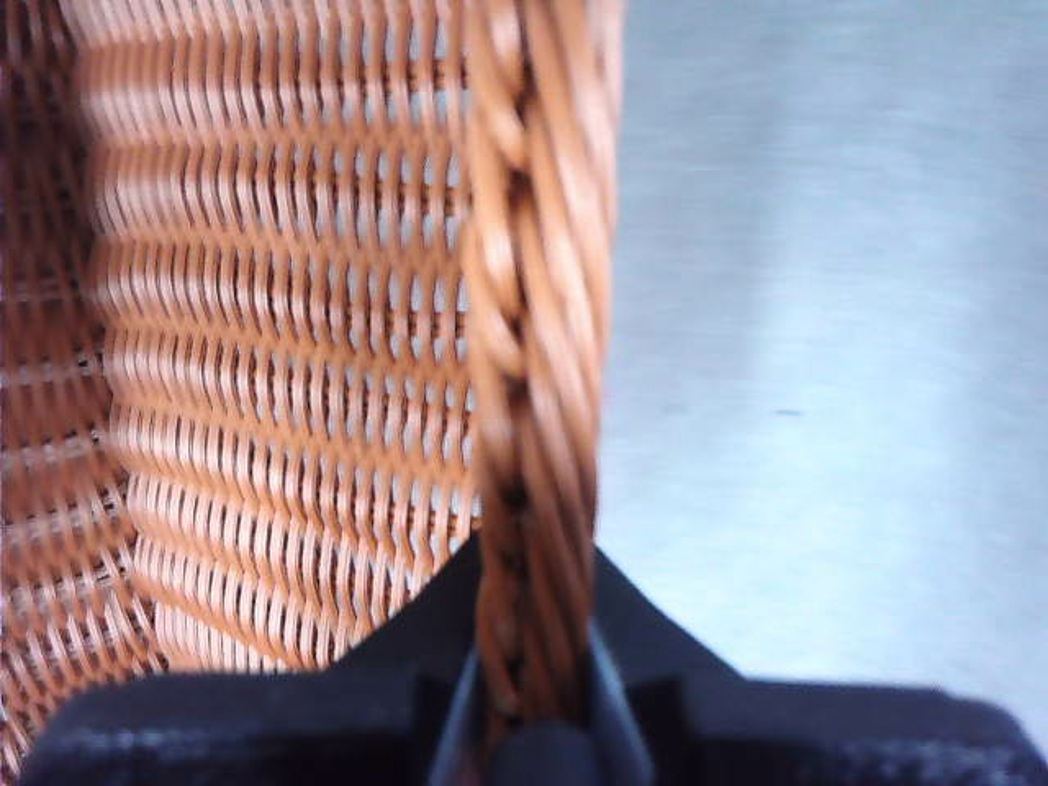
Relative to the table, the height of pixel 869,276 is 0.0cm.
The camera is 35.1cm above the table.
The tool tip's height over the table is 21.9cm.
